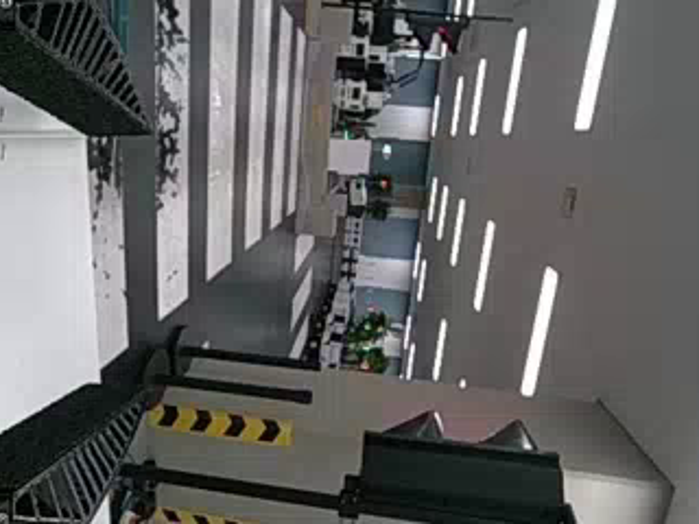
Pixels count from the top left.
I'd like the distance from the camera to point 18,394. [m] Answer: 0.508 m
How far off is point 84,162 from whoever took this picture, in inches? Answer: 23.1 in
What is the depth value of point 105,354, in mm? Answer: 2049 mm
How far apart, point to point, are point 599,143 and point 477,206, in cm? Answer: 394.3 cm
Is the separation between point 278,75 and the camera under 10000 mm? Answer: yes
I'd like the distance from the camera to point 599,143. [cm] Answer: 357.3 cm
